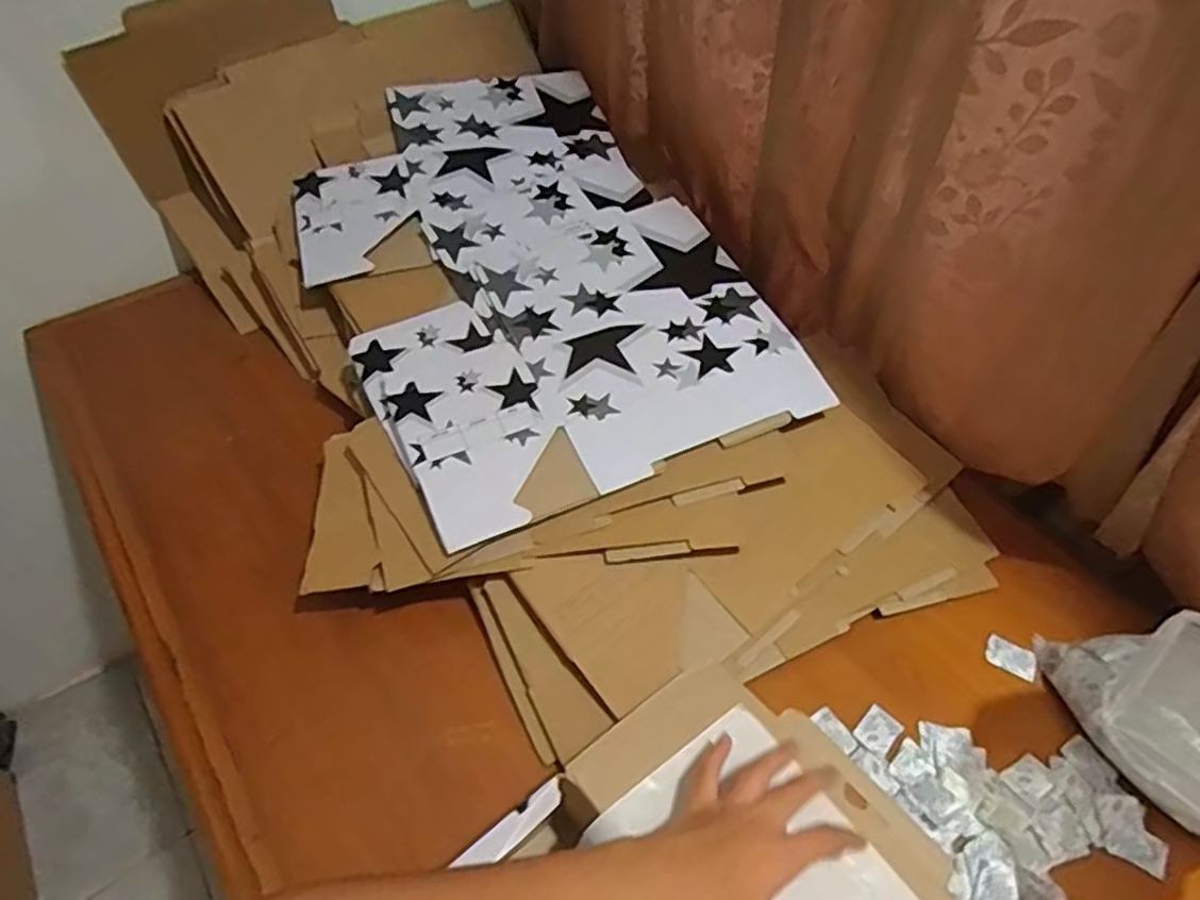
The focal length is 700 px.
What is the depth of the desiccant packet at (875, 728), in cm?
58.7
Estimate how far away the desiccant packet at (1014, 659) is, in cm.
63.3
